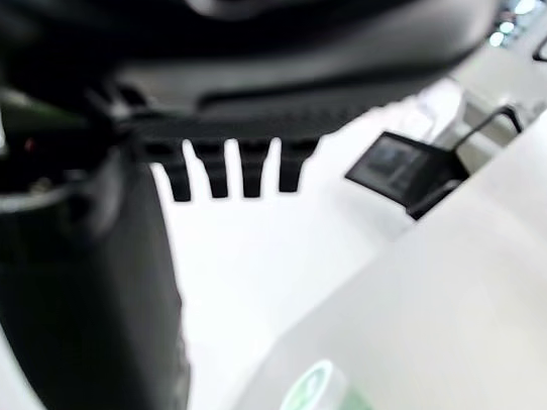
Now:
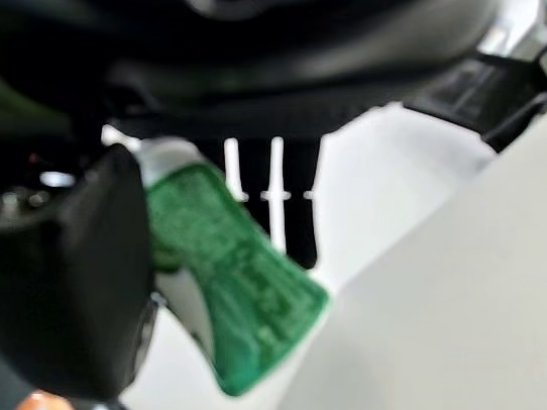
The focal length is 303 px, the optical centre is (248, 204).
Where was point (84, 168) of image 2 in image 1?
on the gripper
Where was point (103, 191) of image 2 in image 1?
on the gripper
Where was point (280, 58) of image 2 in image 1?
on the gripper
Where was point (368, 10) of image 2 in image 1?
on the gripper
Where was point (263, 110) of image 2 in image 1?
on the gripper
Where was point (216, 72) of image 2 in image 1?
on the gripper
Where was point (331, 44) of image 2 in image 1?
on the gripper
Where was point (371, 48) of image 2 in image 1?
on the gripper
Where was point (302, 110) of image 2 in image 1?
on the gripper
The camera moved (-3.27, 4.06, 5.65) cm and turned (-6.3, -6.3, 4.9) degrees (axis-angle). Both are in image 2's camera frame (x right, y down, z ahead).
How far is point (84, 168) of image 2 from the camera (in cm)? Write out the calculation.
Match in image 1: it moves with the camera, so can't triangulate
Depth ≈ 5.3 cm
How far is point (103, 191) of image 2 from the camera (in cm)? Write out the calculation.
Match in image 1: it moves with the camera, so can't triangulate
Depth ≈ 5.3 cm
